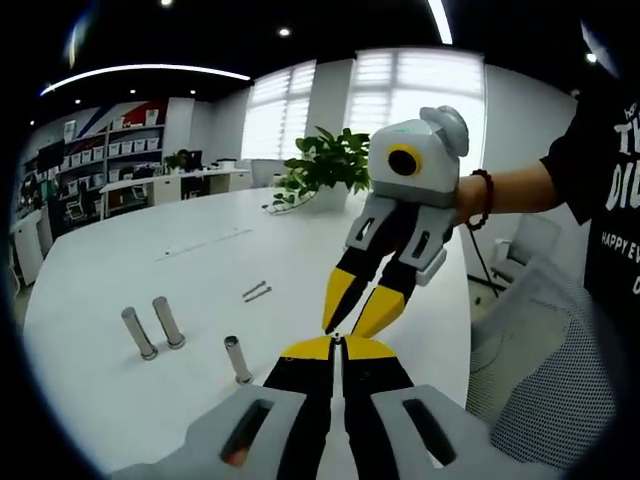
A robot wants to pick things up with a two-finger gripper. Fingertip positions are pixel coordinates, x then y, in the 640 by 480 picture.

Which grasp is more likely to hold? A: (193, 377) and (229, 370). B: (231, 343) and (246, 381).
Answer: B

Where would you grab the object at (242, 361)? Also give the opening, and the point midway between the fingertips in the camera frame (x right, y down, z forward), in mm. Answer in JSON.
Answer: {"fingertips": [[219, 365], [255, 357]], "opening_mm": 36, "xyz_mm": [-87, 108, 158]}

